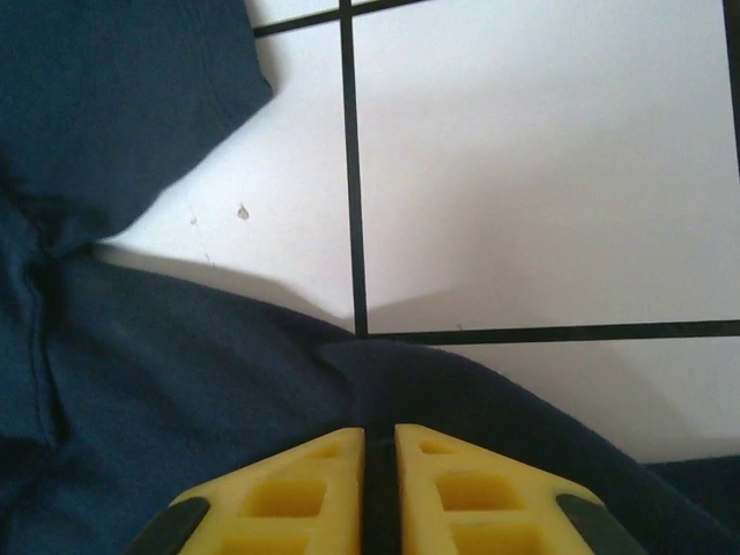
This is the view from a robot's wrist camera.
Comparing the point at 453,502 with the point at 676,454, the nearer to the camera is the point at 453,502.
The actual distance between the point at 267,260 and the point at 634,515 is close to 11.4 cm.
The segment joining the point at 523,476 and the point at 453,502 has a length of 1.2 cm.
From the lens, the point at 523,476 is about 6.8 cm away.
